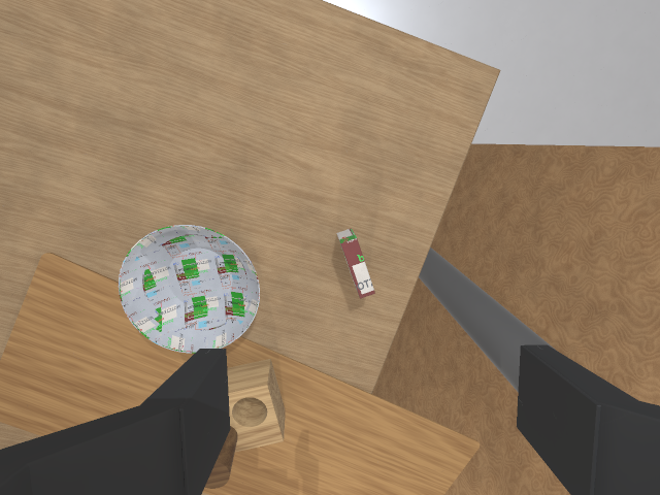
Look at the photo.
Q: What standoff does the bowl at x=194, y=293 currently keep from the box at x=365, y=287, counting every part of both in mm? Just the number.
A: 103
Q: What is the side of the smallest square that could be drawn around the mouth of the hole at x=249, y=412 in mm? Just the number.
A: 44
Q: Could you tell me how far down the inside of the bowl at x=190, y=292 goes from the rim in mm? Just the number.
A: 45
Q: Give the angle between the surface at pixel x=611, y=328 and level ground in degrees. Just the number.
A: 90
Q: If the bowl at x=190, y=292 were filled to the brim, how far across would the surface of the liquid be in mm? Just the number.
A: 157
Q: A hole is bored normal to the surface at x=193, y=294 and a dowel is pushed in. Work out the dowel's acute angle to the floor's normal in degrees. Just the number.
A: 0
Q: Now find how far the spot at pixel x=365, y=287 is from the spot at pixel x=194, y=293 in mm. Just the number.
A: 219
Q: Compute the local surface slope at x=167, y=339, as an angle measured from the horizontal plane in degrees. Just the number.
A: 61
